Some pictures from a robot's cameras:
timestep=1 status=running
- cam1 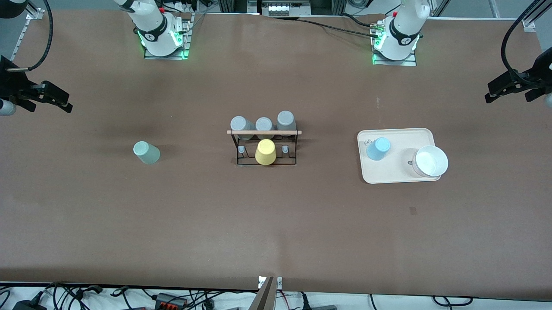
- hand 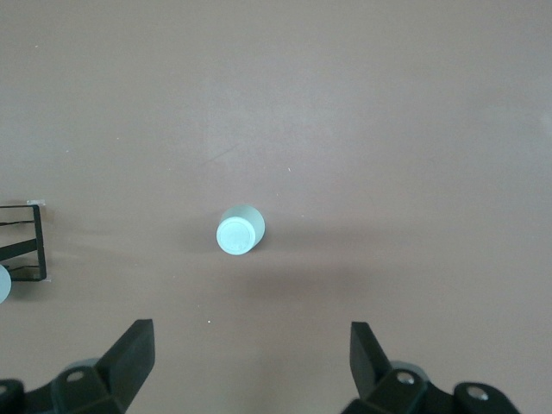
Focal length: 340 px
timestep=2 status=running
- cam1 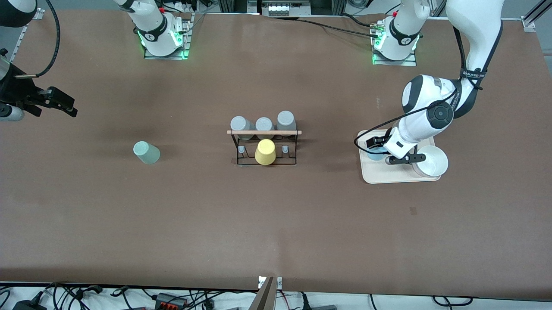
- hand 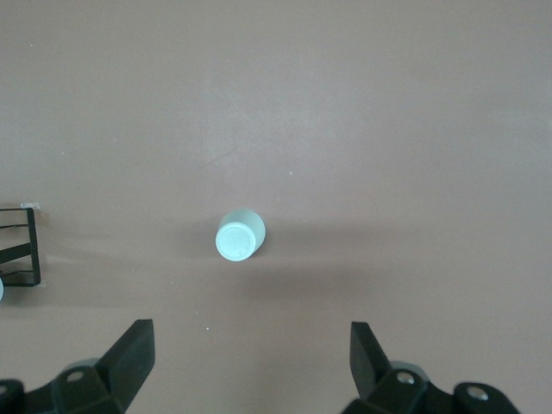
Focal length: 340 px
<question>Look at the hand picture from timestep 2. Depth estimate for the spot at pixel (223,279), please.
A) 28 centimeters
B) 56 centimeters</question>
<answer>B)</answer>
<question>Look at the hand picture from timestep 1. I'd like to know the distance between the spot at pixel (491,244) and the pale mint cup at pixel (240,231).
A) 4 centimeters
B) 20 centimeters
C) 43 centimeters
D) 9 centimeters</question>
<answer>C)</answer>
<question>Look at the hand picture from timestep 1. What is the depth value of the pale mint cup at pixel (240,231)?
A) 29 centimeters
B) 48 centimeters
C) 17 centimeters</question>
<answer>B)</answer>
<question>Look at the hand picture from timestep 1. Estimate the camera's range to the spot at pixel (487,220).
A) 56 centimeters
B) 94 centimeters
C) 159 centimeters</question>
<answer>A)</answer>
